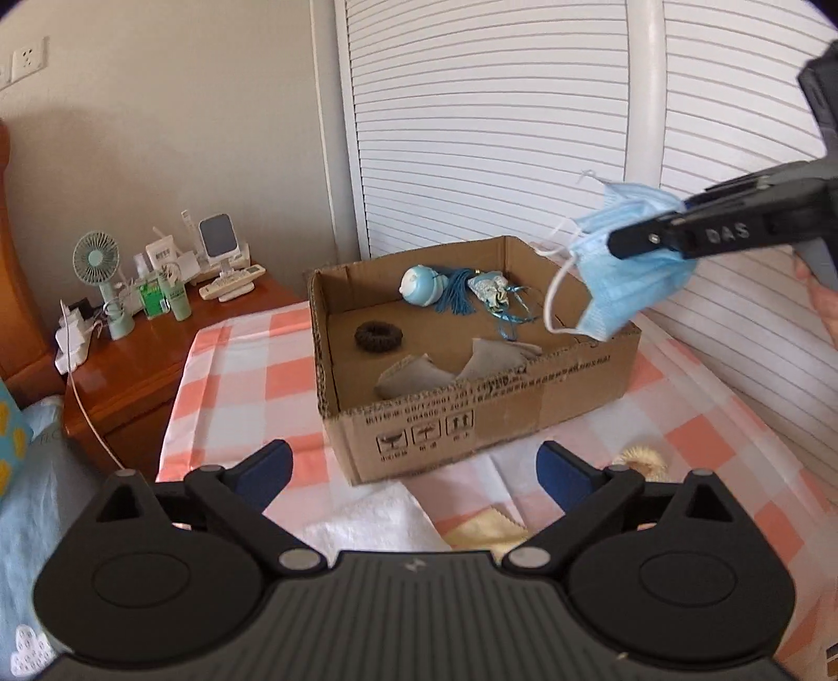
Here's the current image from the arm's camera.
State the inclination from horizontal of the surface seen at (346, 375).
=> 3°.
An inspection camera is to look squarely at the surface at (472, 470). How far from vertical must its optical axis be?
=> 0°.
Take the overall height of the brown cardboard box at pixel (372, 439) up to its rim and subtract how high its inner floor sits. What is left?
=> 63 millimetres.
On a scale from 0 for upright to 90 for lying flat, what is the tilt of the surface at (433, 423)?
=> 0°.
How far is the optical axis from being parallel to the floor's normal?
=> 56°.
